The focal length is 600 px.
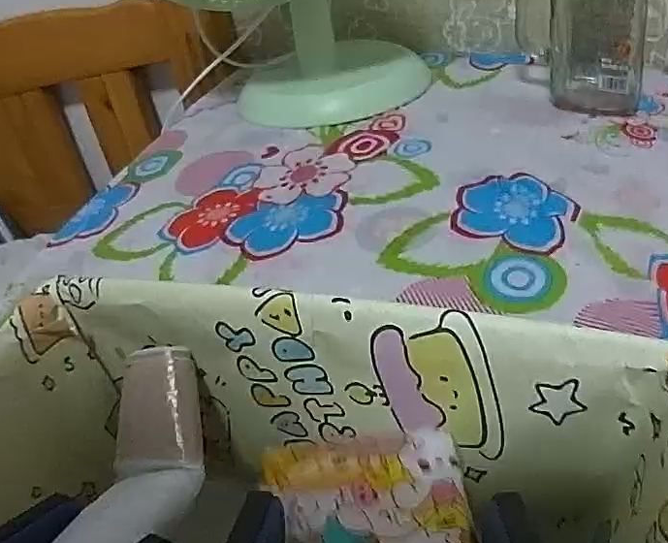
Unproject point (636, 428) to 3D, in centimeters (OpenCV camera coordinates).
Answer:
(7.3, 3.6, 12.7)

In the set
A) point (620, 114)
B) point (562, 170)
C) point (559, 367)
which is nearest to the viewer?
point (559, 367)

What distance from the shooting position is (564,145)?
39.7 cm

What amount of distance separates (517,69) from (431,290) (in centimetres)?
32.5

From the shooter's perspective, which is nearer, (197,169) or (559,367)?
(559,367)

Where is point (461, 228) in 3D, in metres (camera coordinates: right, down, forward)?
(0.071, -0.025, 0.334)

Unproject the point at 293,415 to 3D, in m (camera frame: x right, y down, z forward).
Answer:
(-0.012, 0.042, 0.174)

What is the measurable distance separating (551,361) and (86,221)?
1.258ft

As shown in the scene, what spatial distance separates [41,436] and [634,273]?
28.0 cm

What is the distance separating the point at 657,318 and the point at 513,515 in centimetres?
19.5

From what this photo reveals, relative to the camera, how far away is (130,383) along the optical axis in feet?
0.575

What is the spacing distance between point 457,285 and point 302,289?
81 millimetres

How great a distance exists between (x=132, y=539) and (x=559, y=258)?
9.80 inches

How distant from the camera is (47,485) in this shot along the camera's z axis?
0.179m

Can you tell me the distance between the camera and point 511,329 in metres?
0.134

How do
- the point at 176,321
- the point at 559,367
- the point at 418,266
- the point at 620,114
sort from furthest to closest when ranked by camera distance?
the point at 620,114 → the point at 418,266 → the point at 176,321 → the point at 559,367

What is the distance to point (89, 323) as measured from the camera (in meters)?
0.185

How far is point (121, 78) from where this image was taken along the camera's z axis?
0.692 m

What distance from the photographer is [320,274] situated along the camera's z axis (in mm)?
322

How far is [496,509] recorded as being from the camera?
0.346 ft

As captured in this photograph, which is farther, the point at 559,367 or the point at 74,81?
the point at 74,81

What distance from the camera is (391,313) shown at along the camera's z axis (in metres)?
0.144
